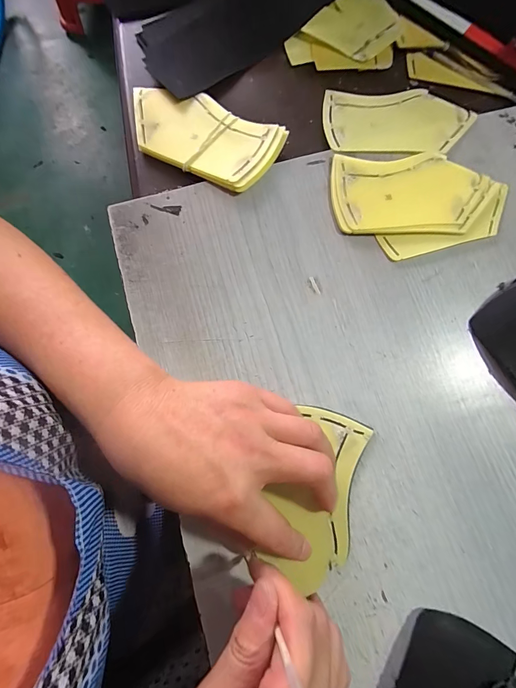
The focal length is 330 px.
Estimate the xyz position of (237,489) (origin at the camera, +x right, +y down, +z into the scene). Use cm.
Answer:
(-1.1, 8.0, 18.0)

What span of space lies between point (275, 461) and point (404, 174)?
0.895 ft

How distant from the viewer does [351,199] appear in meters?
0.288

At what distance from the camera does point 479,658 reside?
0.217 meters

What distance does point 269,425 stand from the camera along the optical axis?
20.5cm

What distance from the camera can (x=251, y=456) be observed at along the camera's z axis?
19.1 cm

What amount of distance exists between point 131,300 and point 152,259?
0.039 m

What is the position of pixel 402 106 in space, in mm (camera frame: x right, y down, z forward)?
(141, -232, 318)

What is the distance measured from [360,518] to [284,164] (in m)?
0.303

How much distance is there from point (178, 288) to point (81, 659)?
0.769 feet

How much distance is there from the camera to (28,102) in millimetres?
1204

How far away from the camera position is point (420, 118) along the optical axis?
1.026ft

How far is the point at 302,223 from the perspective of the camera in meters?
0.288

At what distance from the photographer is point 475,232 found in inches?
11.29

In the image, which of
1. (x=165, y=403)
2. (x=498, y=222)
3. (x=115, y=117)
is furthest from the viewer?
(x=115, y=117)

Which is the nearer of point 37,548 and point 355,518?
point 37,548

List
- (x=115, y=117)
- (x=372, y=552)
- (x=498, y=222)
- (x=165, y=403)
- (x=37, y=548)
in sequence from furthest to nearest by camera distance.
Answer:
(x=115, y=117), (x=498, y=222), (x=372, y=552), (x=165, y=403), (x=37, y=548)

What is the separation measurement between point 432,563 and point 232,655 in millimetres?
155

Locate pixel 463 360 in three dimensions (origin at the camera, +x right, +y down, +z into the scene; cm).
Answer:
(16.8, 1.4, 26.7)

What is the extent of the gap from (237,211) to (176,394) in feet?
0.573

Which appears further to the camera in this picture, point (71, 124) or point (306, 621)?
point (71, 124)

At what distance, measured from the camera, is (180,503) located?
0.181 meters

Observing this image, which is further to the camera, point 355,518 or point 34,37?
point 34,37
